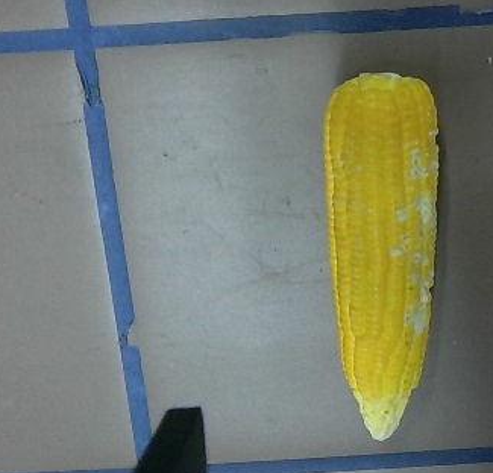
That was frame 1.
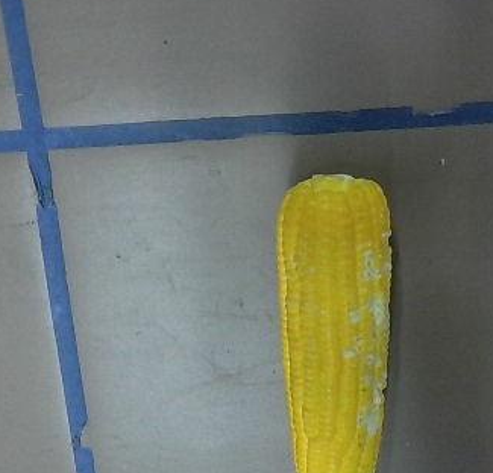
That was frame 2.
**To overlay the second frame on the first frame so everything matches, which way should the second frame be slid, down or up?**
Up

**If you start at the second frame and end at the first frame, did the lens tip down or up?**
Down

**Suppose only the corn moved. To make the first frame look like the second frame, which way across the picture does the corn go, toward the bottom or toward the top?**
Toward the bottom

